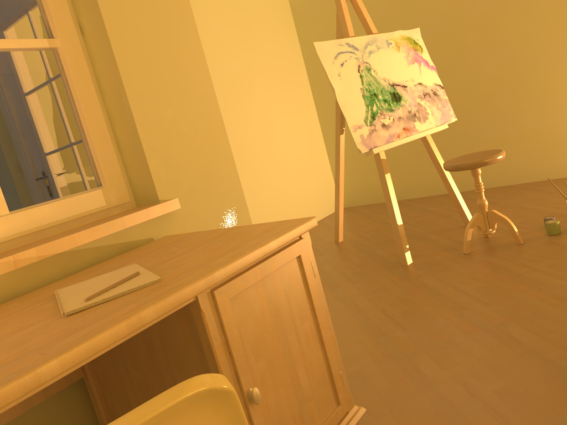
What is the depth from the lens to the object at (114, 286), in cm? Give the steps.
Edges: (84, 300), (139, 272)
Physical span across the view ≈ 14.3 cm
Apparent span = √((139 − 84)² + (300 − 272)²) = 62 px
Focal length ≈ 490 px
Distance = focal length × physical span / apparent span = 490 × 14.3 / 62 = 113.0 cm
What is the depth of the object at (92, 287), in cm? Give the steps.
Edges: (60, 309), (158, 275)
Physical span across the view ≈ 25.4 cm
Apparent span = √((158 − 60)² + (309 − 275)²) = 104 px
Distance = focal length × physical span / apparent span = 490 × 25.4 / 104 = 119.7 cm
